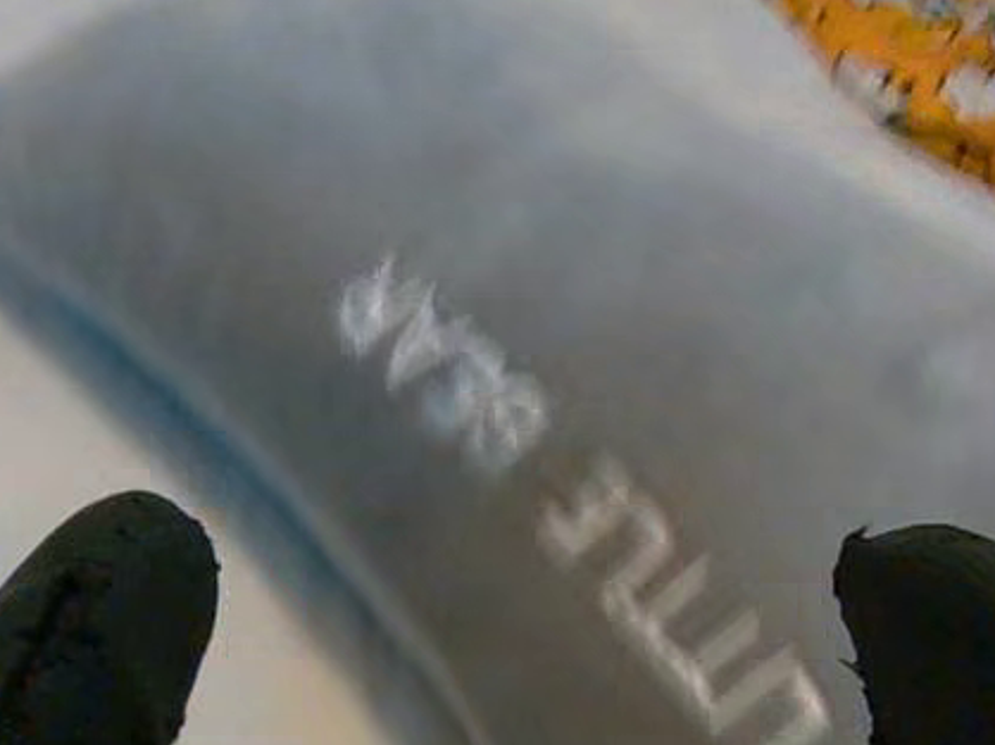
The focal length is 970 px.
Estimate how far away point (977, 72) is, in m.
0.89
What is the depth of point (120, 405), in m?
0.35
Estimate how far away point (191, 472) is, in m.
0.33
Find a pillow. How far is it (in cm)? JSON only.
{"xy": [579, 362], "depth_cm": 23.7}
